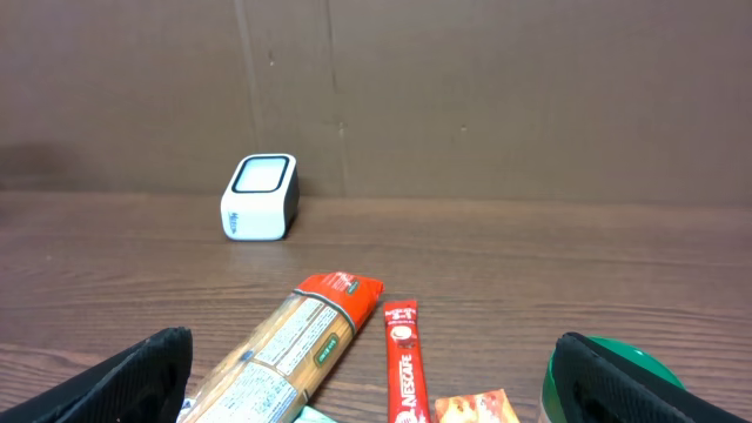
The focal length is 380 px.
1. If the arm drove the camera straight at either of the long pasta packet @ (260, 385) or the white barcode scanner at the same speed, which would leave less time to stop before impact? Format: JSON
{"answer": "the long pasta packet"}
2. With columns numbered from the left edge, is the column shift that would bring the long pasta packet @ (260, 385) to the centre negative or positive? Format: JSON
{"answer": "positive"}
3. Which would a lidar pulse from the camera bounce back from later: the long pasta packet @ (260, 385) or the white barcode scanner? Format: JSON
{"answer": "the white barcode scanner"}
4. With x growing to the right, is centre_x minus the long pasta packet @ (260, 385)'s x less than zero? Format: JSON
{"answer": "no"}
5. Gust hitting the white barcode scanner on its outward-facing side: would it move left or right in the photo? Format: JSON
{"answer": "right"}
